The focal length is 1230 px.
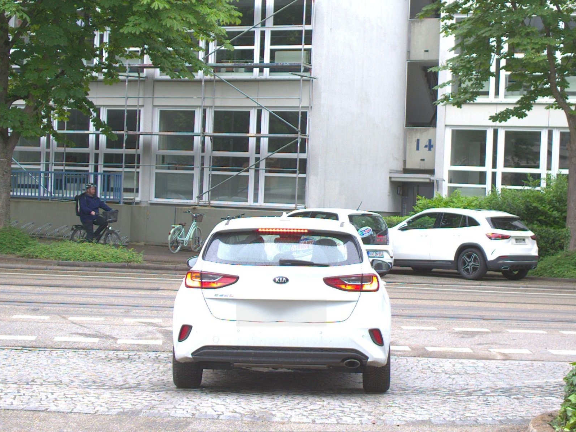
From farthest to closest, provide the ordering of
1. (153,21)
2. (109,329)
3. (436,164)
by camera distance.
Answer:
(436,164)
(153,21)
(109,329)

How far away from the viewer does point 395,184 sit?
4091 cm

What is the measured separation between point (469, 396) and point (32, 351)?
4.94 metres

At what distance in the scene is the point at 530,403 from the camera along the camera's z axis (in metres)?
10.1

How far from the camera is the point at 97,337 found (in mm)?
14217

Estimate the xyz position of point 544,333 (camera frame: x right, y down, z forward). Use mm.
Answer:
(3311, 1503, 15962)

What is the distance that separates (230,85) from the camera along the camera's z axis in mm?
36695

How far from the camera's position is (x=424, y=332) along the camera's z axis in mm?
15673

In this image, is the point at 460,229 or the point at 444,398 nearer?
the point at 444,398

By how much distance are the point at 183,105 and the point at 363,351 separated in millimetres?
28392

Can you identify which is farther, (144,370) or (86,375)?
(144,370)

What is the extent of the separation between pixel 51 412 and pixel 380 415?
7.84 ft

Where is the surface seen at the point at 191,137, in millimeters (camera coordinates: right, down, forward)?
(-3073, -2490, 39273)

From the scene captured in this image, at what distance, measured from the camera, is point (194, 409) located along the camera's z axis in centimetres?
906

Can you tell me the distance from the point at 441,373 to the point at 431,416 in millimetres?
3270

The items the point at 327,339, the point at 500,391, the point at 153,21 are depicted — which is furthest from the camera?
the point at 153,21

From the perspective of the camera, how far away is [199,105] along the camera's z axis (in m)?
37.1

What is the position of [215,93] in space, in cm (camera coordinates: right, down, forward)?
(-215, -362, 3674)

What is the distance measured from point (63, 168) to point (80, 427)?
3061cm

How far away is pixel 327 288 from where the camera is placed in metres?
9.66

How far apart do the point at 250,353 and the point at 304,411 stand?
763 millimetres

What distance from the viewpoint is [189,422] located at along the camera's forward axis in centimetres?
857

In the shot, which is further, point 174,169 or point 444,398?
point 174,169
